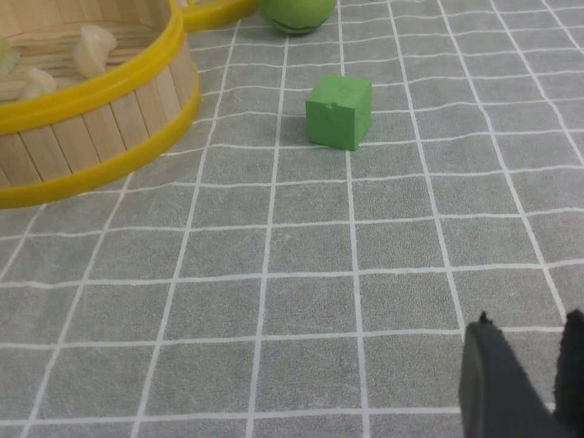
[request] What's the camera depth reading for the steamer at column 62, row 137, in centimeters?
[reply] 33.9 cm
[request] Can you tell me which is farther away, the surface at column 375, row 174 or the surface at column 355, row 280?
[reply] the surface at column 375, row 174
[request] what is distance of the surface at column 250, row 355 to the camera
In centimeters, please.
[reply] 25.7 cm
